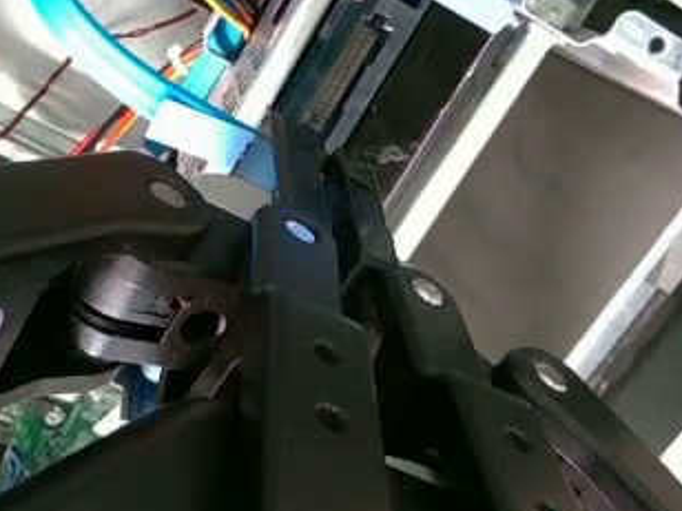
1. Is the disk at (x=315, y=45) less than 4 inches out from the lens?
Nope
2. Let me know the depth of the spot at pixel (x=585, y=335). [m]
0.180 meters.
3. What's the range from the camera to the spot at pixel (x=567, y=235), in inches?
It's about 9.0 inches away.
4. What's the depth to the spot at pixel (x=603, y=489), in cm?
Maybe 10.6 centimeters.
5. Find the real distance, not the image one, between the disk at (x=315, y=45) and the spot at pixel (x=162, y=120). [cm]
Best guess: 3.6 centimeters.
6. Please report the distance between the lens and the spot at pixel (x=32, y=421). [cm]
It's 33.6 centimeters away.
